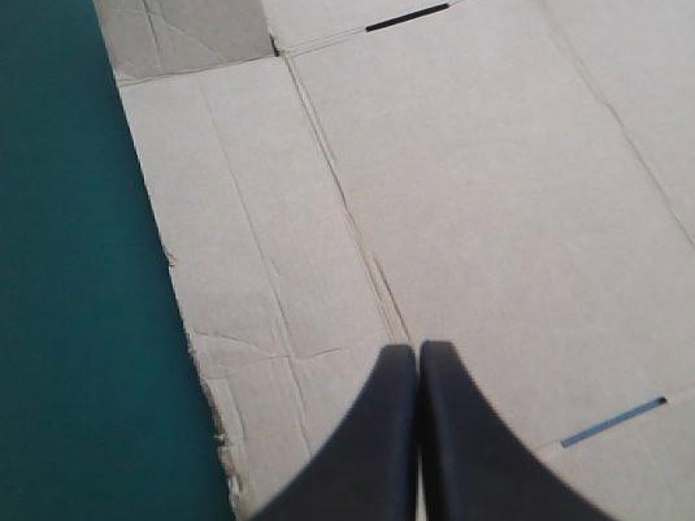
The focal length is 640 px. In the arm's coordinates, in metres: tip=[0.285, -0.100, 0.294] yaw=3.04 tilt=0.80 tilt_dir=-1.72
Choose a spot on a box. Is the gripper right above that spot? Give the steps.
Box: at (521, 203)
Spot straight below the gripper: (399, 474)
Offset right in the image ≈ 0.075 m
Offset up in the image ≈ 0.145 m
Image right, in the arm's axes = (cos(yaw), sin(yaw)) = (cos(3.04), sin(3.04)) = (-0.995, 0.101)
Image up, in the arm's axes = (-sin(yaw), cos(yaw)) = (-0.101, -0.995)
Move = offset right × image right + offset up × image up = 0.075 × (-0.995, 0.101) + 0.145 × (-0.101, -0.995) = (-0.089, -0.137) m
Target = tip + move = (0.285, -0.100) + (-0.089, -0.137) = (0.196, -0.237) m
Length of the move = √((-0.089)² + (-0.137)²) = 0.163 m
Lined up (within 0.02 m)? 0.163 ≥ 0.02, so no
